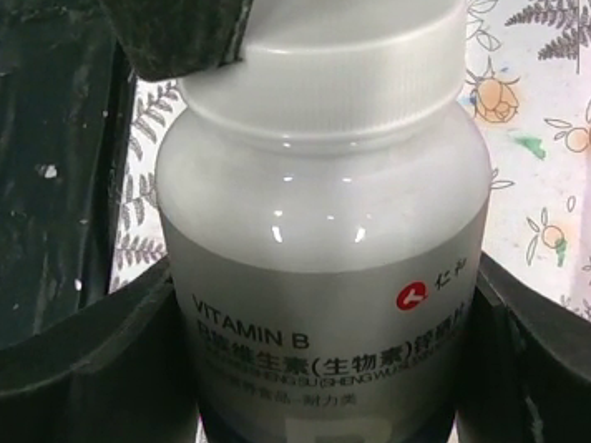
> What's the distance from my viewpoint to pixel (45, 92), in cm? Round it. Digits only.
30
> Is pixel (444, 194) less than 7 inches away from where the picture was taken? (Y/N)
Y
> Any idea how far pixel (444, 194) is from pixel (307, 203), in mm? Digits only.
18
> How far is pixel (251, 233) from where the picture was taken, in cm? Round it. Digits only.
8
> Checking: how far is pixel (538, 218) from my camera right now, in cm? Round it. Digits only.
25
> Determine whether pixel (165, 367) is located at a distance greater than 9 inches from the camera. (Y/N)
N
